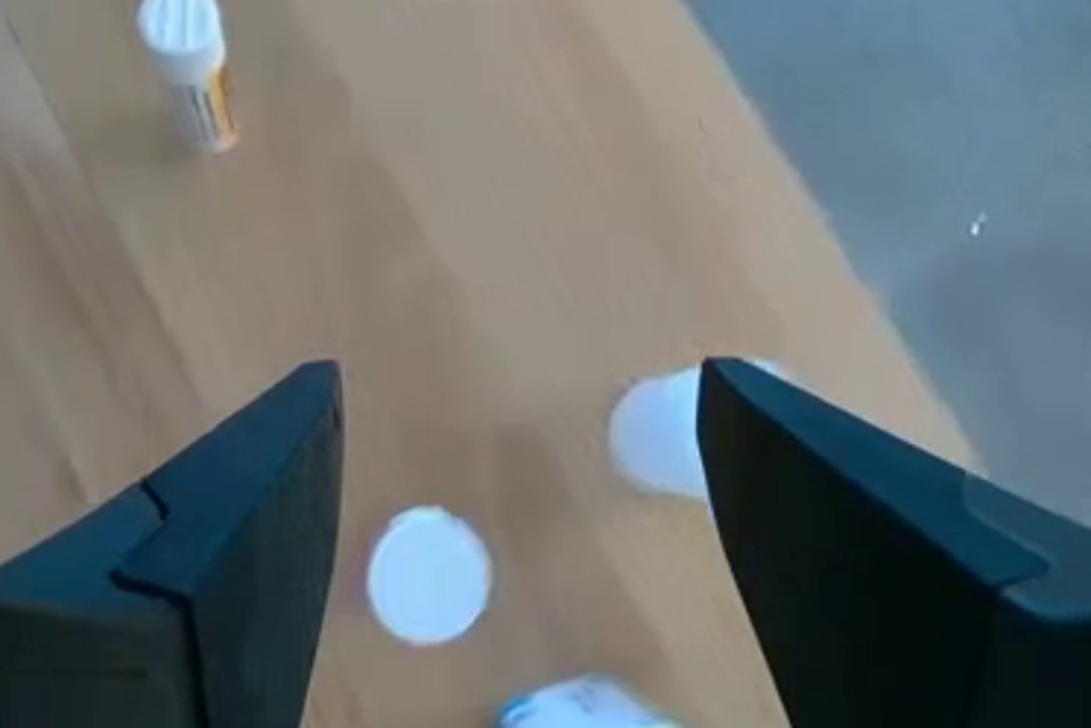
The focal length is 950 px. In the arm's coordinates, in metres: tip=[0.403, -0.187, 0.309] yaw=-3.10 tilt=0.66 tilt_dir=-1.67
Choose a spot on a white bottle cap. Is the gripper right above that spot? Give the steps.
White bottle cap: at (182, 30)
Going straight down, the gripper lands at: (419, 475)
Offset right in the image ≈ -0.061 m
Offset up in the image ≈ 0.093 m
Image right, in the arm's axes = (cos(yaw), sin(yaw)) = (cos(-3.10), sin(-3.10)) = (-0.999, -0.042)
Image up, in the arm's axes = (-sin(yaw), cos(yaw)) = (0.042, -0.999)
Move = offset right * image right + offset up * image up = -0.061 * (-0.999, -0.042) + 0.093 * (0.042, -0.999) = (0.065, -0.090) m
Target = tip + move = (0.403, -0.187) + (0.065, -0.090) = (0.468, -0.277) m
Distance to move = sqrt(0.065^2 + (-0.090)^2) = 0.111 m
Lined up (within 0.02 m)? 0.111 >= 0.02, so no
